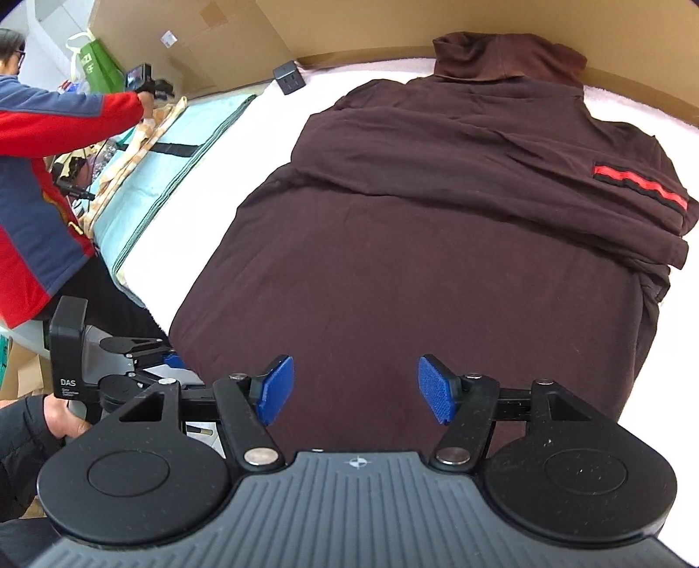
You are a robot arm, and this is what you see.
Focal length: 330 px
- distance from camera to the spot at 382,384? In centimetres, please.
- That's 22 centimetres.
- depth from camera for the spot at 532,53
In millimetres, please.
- Close to 235 millimetres.
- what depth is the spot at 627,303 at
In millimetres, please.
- About 167 millimetres.
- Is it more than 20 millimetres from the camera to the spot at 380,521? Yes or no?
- yes
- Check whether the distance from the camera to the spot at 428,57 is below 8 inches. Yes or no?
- no
